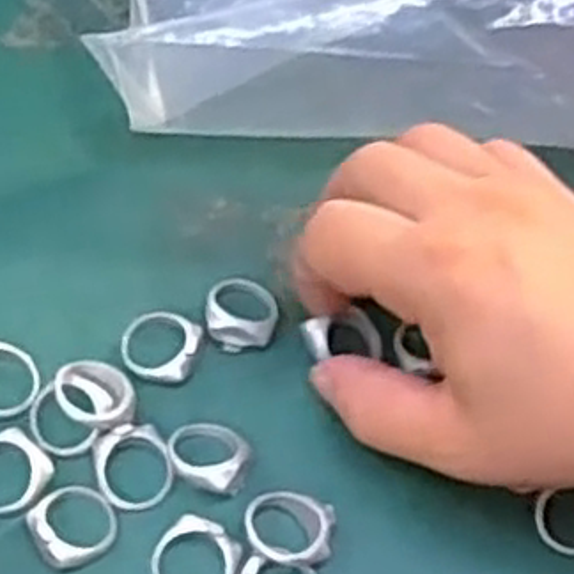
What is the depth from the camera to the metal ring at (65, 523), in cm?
33.0
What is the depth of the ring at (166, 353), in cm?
35.5
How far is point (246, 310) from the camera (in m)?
0.357
